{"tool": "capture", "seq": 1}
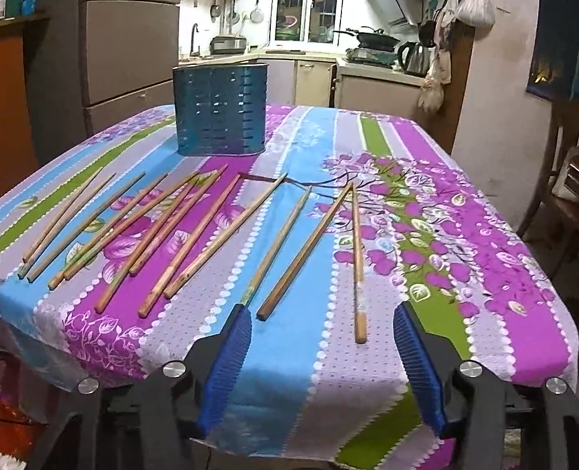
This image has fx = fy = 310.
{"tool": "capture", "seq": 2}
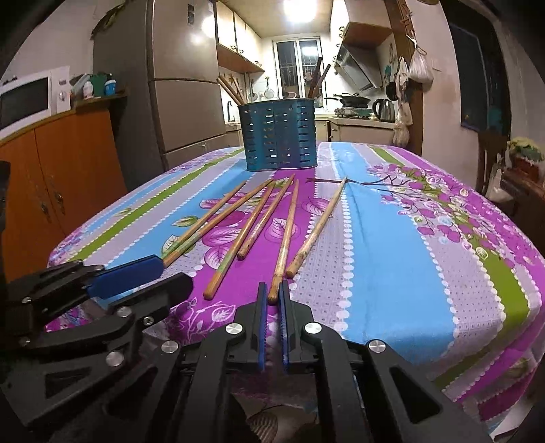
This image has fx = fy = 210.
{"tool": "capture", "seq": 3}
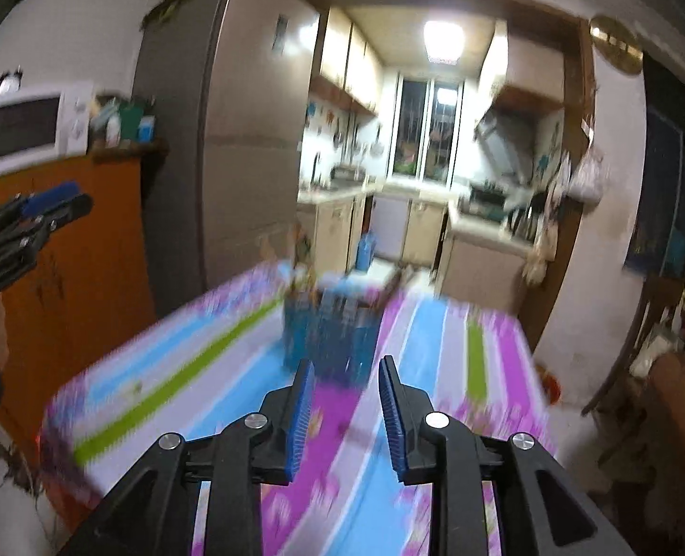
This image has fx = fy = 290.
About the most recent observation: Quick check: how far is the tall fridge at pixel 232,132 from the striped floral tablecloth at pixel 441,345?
About 0.885 meters.
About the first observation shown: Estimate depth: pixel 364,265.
About 0.261 meters.
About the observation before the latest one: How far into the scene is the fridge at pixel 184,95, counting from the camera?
About 0.802 meters.
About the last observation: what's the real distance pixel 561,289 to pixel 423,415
About 1.460 meters.
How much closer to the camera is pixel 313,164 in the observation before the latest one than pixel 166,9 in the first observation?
0.540 meters.
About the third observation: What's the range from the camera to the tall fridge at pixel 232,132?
About 0.833 meters.
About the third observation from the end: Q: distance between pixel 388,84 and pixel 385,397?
About 1.661 meters.
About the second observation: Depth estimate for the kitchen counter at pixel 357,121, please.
About 1.343 meters.
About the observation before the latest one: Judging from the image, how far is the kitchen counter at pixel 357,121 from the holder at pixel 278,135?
About 1.341 meters.
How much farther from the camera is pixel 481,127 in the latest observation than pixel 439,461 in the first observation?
2.047 meters.
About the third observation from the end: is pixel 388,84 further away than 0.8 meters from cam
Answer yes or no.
Yes.
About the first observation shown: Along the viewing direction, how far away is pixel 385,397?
About 0.171 meters.
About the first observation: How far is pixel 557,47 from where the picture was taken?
About 0.950 meters.
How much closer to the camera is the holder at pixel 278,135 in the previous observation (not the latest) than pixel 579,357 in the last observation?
0.812 meters.
